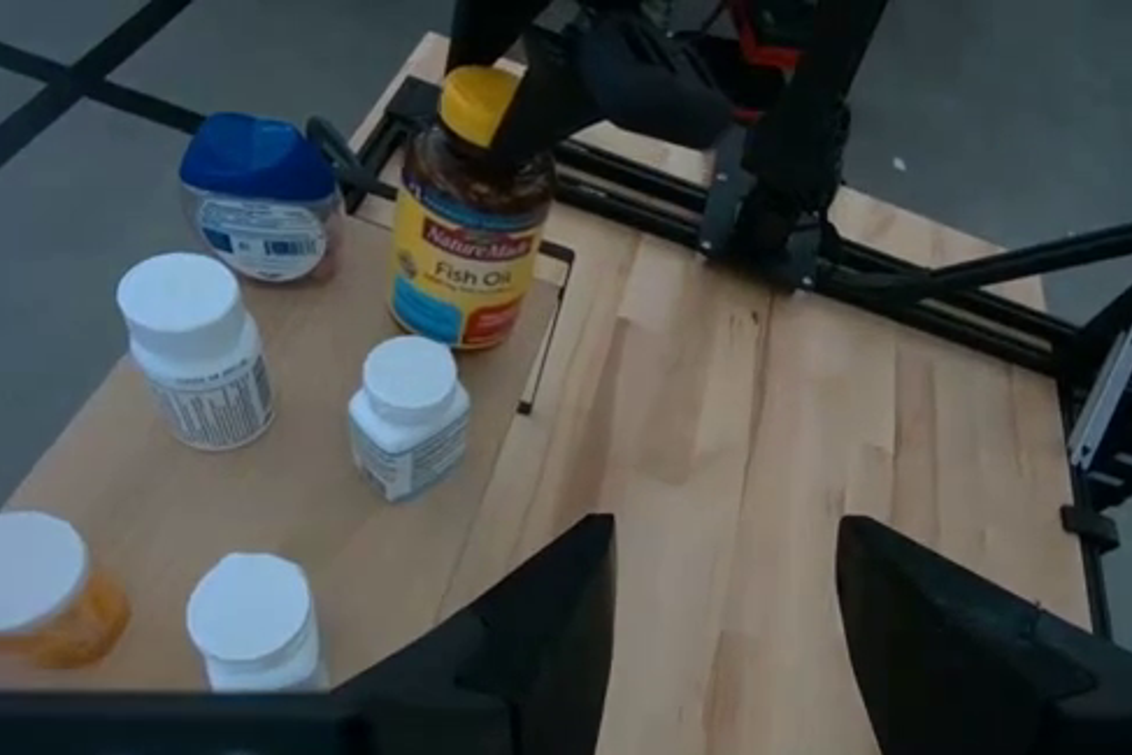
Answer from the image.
Input: If the length of the yellow cap at (475, 84) is found by multiplying the length of the blue-capped bottle at (263, 207) by some factor, would a factor bigger than 1 be wrong?
a. no
b. yes
Output: b
Input: If a hook dragged the blue-capped bottle at (263, 207) horizontally until it lined up with the picture's centre, would it move left or right?
a. left
b. right
Output: b
Input: If someone pokes the right side of the blue-capped bottle at (263, 207) from the camera's perspective, does it slide farther or closer with respect to the yellow cap at (475, 84)?
a. farther
b. closer
Output: a
